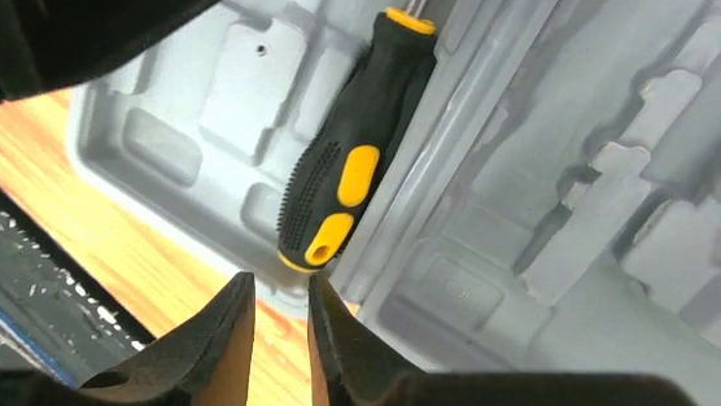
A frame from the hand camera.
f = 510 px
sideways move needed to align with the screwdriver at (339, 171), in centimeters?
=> right: 1.7 cm
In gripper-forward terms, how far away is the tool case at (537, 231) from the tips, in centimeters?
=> 1.1 cm
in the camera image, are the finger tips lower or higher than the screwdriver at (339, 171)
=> lower
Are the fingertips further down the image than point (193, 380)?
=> no
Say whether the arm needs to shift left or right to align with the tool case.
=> right
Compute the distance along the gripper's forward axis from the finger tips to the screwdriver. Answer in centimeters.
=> 2.3 cm
